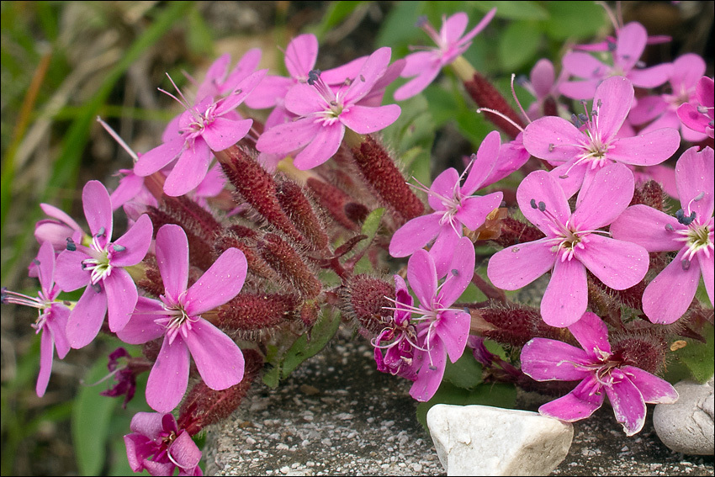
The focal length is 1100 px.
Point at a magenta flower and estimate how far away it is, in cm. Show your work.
Position in the image: (188, 321)
Opposite edges: (174, 407), (182, 229)
Size in pixels = √((182 - 174)² + (407 - 229)²) = 178 px
Actual size ≈ 1.7 cm
Distance = focal length × actual size / size in pixels = 1100 × 1.7 / 178 = 10.5 cm
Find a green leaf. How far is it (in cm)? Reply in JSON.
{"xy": [311, 344], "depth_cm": 11.6}
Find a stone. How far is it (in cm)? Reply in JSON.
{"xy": [688, 419], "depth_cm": 10.6}
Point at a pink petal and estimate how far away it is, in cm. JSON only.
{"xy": [172, 260], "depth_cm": 10.6}
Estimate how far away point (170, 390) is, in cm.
10.4
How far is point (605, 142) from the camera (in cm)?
10.5
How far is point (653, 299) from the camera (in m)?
0.098
